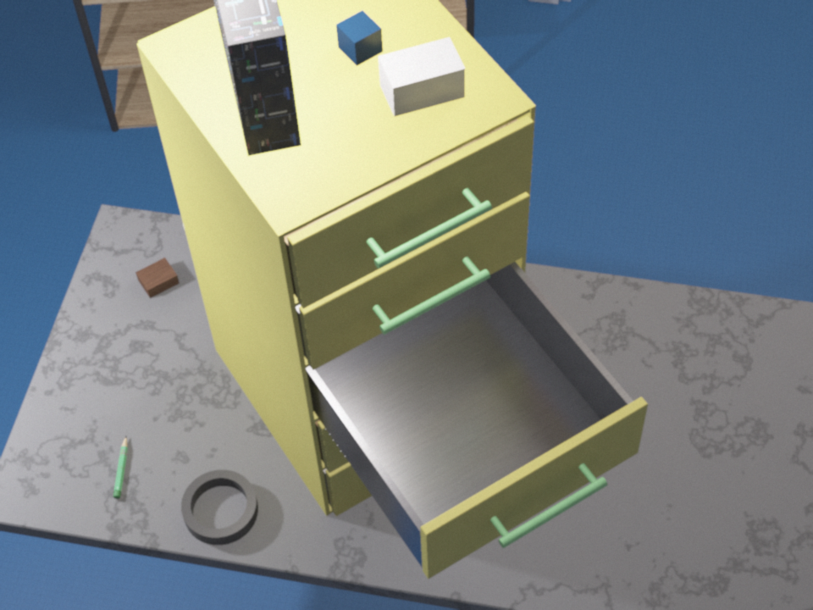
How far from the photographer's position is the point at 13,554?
2601mm

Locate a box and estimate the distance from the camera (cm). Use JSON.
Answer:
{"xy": [260, 73], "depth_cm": 140.9}

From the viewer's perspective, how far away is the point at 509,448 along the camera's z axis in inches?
67.52

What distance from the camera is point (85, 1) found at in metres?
2.863

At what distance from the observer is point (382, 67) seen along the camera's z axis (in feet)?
4.964

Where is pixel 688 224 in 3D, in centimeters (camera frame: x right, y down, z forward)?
(58.0, -16.4, 297.4)

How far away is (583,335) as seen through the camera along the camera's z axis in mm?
2107

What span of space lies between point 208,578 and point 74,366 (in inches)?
24.37

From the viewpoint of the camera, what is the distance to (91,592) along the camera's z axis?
2555 mm

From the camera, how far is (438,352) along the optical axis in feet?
5.890

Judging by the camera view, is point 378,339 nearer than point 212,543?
Yes

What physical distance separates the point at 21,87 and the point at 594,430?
206.9cm

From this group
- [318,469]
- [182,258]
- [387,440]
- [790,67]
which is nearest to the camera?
[387,440]

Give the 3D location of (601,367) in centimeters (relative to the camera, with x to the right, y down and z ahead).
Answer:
(22.5, 7.2, 166.8)

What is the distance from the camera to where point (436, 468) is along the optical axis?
1703 millimetres

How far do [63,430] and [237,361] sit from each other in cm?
27.5

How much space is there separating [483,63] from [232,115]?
10.90 inches

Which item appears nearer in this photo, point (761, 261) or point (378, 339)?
point (378, 339)
